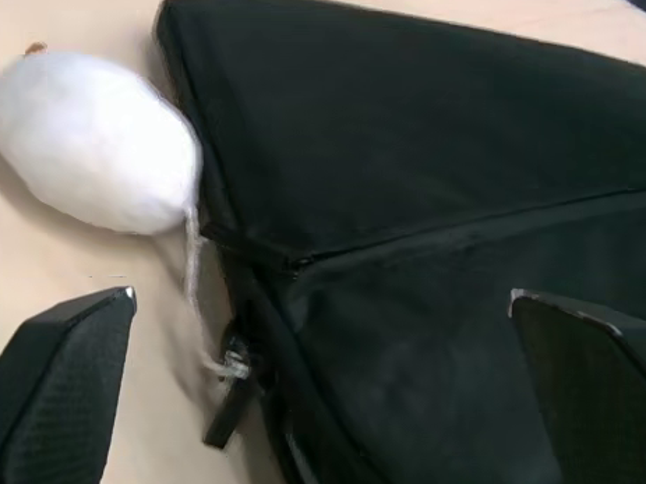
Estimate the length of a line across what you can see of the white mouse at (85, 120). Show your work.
Physical size ≈ 5.8 cm
Opposite edges: (36, 195), (122, 67)
Size in the image = √((122 − 36)² + (195 − 67)²) = 154 px
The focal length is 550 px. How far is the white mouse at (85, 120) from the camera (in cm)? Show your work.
Distance = focal length × physical size / size in the image = 550 × 5.8 / 154 = 20.7 cm
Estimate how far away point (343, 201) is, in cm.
19.3
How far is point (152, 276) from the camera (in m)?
0.191
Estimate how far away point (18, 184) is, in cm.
20.8
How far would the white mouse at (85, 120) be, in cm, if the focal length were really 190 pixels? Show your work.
Distance = focal length × physical size / size in the image = 190 × 5.8 / 154 = 7.2 cm
